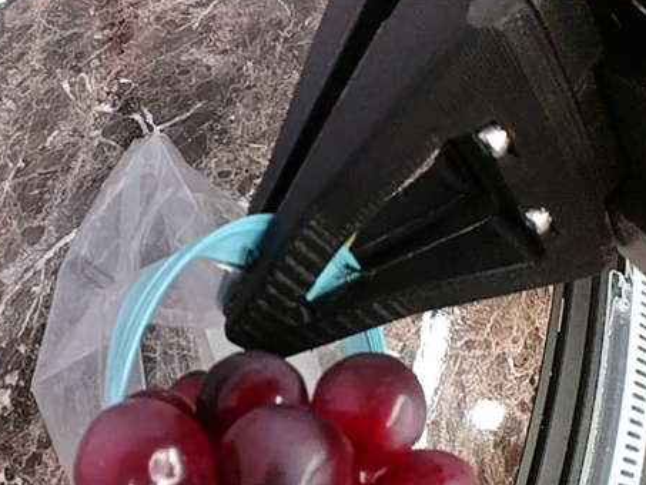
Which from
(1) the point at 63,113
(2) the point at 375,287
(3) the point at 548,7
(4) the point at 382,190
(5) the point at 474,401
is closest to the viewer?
(3) the point at 548,7

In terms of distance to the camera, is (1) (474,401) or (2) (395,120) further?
(1) (474,401)

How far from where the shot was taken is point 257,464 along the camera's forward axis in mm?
61

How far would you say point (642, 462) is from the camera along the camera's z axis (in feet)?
1.024

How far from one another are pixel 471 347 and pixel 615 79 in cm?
28.6

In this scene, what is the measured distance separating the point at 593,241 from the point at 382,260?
43 millimetres

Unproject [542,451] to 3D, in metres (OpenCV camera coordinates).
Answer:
(0.158, 0.145, 0.302)

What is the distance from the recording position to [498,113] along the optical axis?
0.064 m

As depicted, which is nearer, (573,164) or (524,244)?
(573,164)

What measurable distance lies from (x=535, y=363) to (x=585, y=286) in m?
0.092

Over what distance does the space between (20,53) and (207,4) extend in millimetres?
175

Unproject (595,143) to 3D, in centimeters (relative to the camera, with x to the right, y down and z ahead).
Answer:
(4.4, -1.7, 7.0)

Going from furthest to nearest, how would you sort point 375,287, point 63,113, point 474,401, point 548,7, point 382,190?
point 63,113 > point 474,401 > point 375,287 > point 382,190 > point 548,7

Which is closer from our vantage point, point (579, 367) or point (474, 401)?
point (474, 401)

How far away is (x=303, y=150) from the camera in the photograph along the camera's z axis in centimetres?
8.9

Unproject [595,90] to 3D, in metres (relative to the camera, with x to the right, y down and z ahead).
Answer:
(0.041, -0.024, 0.064)

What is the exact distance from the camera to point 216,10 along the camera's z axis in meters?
0.409

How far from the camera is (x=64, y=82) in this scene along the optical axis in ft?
1.133

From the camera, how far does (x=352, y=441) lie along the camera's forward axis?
0.074 meters

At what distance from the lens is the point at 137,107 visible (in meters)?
0.348

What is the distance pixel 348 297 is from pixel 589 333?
334 millimetres

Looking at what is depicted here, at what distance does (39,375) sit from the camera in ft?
0.800
